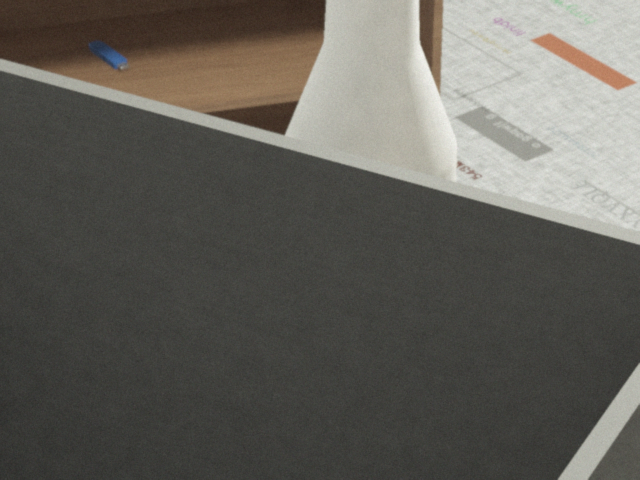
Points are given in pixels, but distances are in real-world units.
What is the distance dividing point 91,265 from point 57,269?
0.014 meters

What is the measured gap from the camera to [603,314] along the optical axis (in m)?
0.623

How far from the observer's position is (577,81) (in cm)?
246.8

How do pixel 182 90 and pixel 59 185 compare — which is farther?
pixel 182 90

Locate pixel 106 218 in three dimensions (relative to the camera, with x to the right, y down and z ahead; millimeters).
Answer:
(-63, -6, 692)

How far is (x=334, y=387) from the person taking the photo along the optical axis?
682mm

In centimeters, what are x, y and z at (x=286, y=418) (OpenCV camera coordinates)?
(-1.0, 5.3, 69.7)

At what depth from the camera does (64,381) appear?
0.736 m

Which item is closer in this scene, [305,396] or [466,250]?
[466,250]

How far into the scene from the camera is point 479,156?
92.07 inches

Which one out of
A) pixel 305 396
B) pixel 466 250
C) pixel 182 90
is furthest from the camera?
pixel 182 90

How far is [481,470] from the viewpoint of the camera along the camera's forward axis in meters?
0.671

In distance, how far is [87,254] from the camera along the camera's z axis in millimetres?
703

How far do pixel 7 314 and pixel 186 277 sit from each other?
7.4 cm

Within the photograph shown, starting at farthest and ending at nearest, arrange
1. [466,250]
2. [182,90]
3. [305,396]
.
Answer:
[182,90], [305,396], [466,250]

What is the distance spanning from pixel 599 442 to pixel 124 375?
0.223 metres

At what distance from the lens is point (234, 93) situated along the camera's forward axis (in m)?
1.821

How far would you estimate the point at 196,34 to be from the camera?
1902 millimetres

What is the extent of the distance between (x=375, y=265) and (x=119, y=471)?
0.454ft

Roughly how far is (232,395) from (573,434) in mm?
111

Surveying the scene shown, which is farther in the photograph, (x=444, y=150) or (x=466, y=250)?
(x=444, y=150)

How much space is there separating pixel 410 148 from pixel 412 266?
14.3 centimetres

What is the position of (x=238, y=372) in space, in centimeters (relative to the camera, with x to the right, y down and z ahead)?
(-2.4, 3.9, 69.7)
